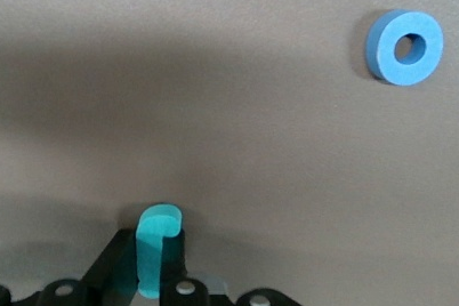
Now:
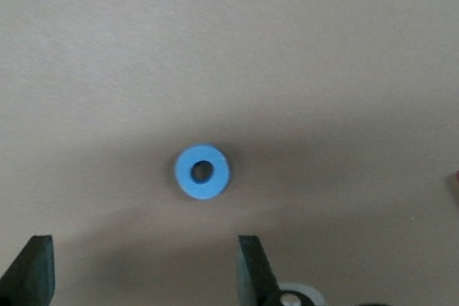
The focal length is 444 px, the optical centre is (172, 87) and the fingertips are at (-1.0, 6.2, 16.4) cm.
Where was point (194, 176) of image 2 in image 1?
[397, 54]
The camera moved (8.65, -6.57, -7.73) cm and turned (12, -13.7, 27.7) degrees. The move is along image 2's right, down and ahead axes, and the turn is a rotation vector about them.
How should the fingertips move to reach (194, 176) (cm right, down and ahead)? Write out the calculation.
Same point in image 1: (397, 54)
Lens distortion: small
Corrected for the turn = (397, 54) rotated by (-12, 13.7, -27.7) degrees = (514, 3)
Parallax in x = 514 − 194 = 320 px
Pixels from centre = 514 − 172 = 342 px
Depth = (focal length × move right − pixels from centre × move ahead) ÷ parallax = (444 × 8.65 − 342 × (-7.73)) ÷ 320 = (3840.6 − (-2643.66)) ÷ 320 = 6484.26 ÷ 320 = 20.3 cm
Right of the camera = (x − centre x) × depth ÷ focal length = (194 − 172) × 20.3 ÷ 444 = 1.0 cm
Down from the camera = (y − centre y) × depth ÷ focal length = (176 − 87) × 20.3 ÷ 444 = 4.1 cm
Offset = (right, down, depth) − fingertips = (1.0, 4.1, 20.3) − (-1.0, 6.2, 16.4) = (2.0, -2.1, 3.9) cm
Would closing now pinch that exact spot? no
